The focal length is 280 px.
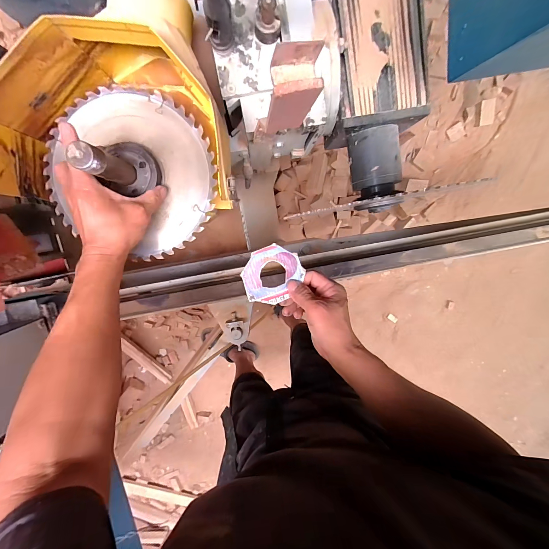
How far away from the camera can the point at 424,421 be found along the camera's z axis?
33.3 cm

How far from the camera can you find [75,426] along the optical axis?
10.29 inches

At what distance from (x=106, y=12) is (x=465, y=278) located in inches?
56.52

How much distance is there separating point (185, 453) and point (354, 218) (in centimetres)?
140.9

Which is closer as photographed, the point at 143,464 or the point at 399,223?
the point at 399,223

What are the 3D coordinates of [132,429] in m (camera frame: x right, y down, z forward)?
(-0.691, 0.758, 1.368)

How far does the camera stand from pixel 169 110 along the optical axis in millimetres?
400

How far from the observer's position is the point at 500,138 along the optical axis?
1099 millimetres

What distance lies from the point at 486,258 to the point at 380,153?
1.047m

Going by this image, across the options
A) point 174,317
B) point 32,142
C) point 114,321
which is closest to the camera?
point 114,321

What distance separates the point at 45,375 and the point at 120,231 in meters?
0.173

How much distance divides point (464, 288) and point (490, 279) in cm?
11.9

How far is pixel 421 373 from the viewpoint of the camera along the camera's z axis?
1388 mm

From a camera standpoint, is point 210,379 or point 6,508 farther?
point 210,379

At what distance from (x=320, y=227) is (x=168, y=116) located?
801 mm

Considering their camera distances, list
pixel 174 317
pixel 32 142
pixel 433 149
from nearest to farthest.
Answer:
pixel 32 142 → pixel 433 149 → pixel 174 317

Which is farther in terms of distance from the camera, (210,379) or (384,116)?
(210,379)

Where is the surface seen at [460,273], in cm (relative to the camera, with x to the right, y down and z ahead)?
(82.8, -0.2, 124.9)

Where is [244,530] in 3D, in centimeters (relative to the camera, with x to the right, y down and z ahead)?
(-2.7, 22.6, 24.8)

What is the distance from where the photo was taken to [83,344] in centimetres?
29.1

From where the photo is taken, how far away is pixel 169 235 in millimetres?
428

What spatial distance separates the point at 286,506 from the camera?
0.264 metres

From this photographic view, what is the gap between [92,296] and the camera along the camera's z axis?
12.44 inches
